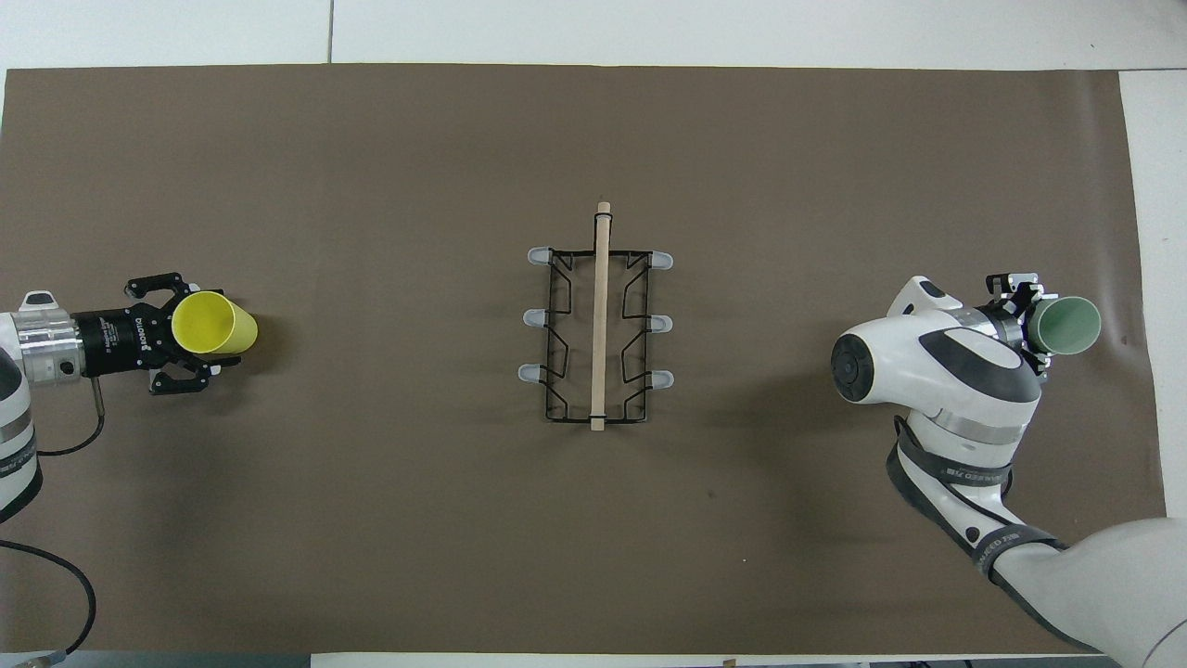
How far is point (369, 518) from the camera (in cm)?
83.3
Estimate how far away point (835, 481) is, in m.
0.840
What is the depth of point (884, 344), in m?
0.615
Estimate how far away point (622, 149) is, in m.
0.887
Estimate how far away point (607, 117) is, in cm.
89.1
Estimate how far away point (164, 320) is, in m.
0.770
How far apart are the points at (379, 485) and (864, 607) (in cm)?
64.8
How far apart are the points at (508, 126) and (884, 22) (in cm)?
55.9
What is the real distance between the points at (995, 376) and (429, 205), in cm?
69.9
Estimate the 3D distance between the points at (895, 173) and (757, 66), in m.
0.245
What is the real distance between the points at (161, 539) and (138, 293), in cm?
31.9
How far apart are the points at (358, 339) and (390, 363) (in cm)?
5.5
